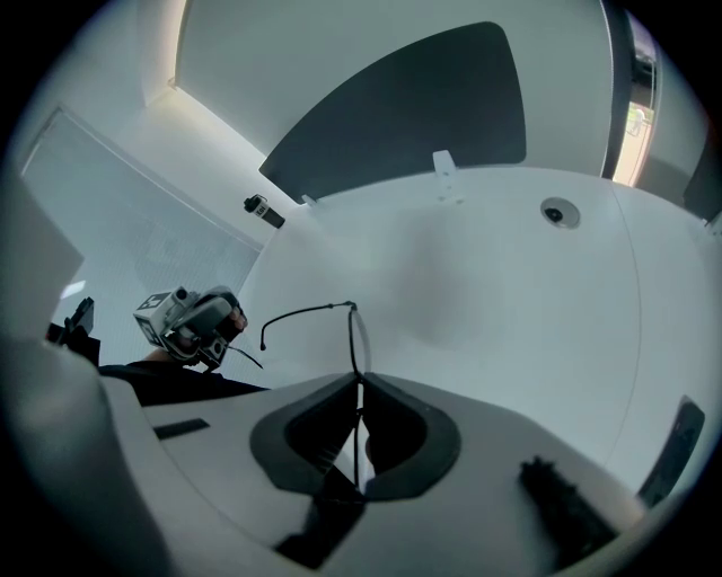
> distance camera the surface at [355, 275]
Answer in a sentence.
The depth is 333 millimeters.
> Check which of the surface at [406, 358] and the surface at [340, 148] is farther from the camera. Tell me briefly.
Farther: the surface at [340, 148]
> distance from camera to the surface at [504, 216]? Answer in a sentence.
I'd say 210 millimeters.
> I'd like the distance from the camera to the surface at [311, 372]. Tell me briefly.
Around 288 millimeters.
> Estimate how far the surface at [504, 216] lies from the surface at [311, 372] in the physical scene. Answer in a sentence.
It comes to 422 millimeters.
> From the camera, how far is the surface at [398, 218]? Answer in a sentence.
The depth is 338 millimeters.
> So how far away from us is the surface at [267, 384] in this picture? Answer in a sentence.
The camera is 345 millimeters from the surface at [267, 384].
